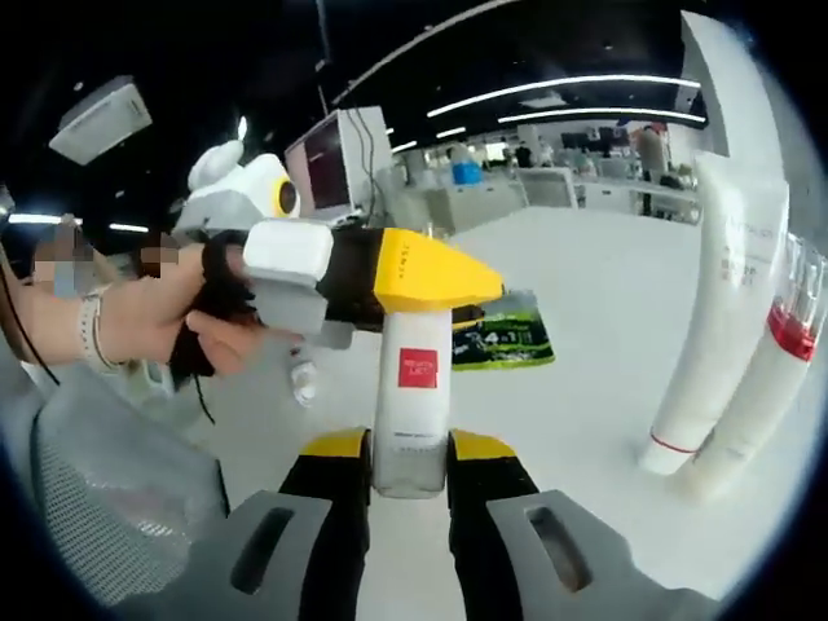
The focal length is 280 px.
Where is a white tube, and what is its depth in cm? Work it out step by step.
Pixel: (415, 362)
Edges: (378, 401), (449, 405)
Span in pixels = √((449 − 378)² + (405 − 401)²) = 71 px
Actual span ≈ 2.6 cm
Distance = focal length × actual span ÷ span in pixels = 280 × 2.6 ÷ 71 = 10.3 cm
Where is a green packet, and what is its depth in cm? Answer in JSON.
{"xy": [510, 339], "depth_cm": 27.9}
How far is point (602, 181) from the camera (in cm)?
175.4
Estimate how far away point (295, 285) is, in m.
0.095
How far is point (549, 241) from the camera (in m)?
0.558
